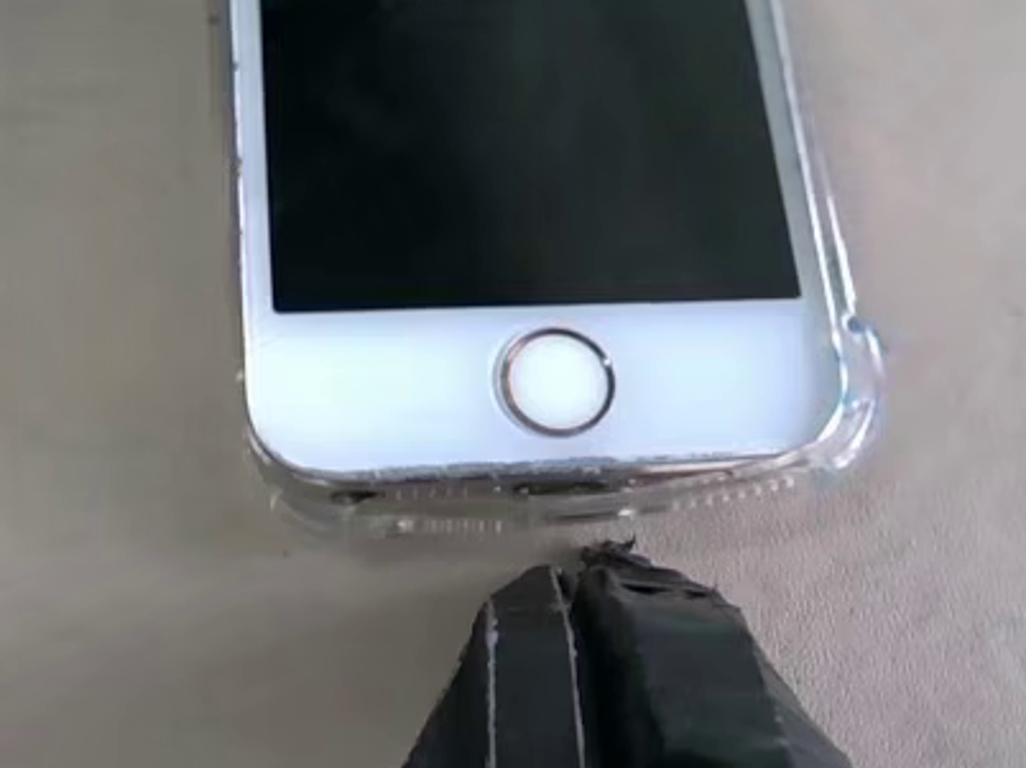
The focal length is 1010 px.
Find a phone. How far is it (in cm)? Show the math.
Pixel: (542, 264)
Edges: (238, 215), (820, 195)
Apparent size = √((820 - 238)² + (215 - 195)²) = 582 px
True size ≈ 5.9 cm
Distance from the camera = focal length × true size / apparent size = 1010 × 5.9 / 582 = 10.2 cm
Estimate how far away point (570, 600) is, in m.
0.081
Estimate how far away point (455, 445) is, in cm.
9.3
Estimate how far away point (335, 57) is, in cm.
9.9
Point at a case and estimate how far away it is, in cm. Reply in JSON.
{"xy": [463, 501], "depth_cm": 9.8}
